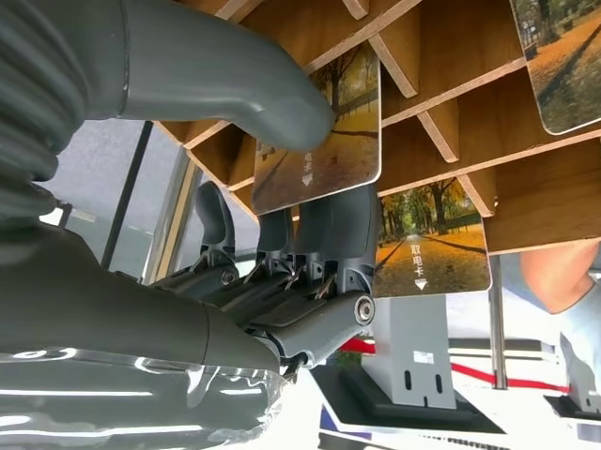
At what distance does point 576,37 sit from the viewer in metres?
0.079

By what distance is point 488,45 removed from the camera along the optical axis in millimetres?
97

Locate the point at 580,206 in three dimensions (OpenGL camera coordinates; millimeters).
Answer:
(86, 6, -118)

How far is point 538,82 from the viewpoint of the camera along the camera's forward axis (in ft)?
0.278

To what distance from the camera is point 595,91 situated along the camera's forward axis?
0.253 ft

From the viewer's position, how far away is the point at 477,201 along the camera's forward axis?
0.431 ft

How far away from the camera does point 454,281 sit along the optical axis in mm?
140

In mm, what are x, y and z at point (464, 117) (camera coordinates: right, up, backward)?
(53, 35, -127)

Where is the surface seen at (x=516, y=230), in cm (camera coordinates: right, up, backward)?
(7.2, -0.2, -13.0)

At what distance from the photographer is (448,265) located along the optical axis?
141 millimetres

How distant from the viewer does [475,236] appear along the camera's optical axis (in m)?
0.134

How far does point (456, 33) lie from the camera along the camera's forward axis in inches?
4.18
